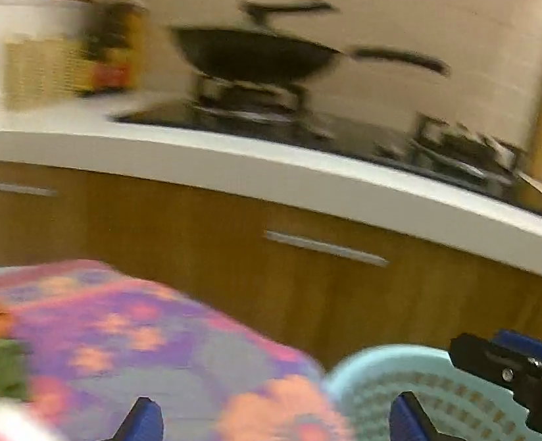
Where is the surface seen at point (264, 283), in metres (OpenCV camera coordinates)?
(-0.008, 0.082, 0.529)

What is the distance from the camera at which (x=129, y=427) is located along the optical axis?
0.284 ft

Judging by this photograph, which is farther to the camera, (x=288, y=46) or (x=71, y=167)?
(x=288, y=46)

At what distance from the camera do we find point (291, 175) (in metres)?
0.455

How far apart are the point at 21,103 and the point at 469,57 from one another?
99.4cm

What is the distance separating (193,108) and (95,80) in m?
0.338

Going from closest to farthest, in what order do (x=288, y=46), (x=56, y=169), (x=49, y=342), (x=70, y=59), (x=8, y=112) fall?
(x=49, y=342) < (x=56, y=169) < (x=288, y=46) < (x=8, y=112) < (x=70, y=59)

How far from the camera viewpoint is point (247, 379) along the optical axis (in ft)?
0.912

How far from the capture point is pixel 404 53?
0.641 metres

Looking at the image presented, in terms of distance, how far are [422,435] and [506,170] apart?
0.739 metres

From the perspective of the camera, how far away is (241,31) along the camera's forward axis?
0.581m

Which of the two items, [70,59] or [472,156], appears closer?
[472,156]

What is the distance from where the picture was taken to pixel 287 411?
0.254 metres

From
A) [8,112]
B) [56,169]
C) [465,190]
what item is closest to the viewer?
[465,190]

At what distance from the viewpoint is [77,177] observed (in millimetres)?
530

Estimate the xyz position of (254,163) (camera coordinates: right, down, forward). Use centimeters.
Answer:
(-1.8, -6.5, 45.9)

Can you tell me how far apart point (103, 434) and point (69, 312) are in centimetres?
14.0

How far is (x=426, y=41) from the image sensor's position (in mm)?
871

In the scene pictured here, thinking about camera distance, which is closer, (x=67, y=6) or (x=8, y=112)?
(x=8, y=112)

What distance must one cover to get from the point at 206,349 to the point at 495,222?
13.50 inches

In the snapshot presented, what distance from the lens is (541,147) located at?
822 mm

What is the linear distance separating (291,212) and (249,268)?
0.326 ft

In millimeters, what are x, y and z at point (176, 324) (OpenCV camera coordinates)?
(-80, 86, 326)
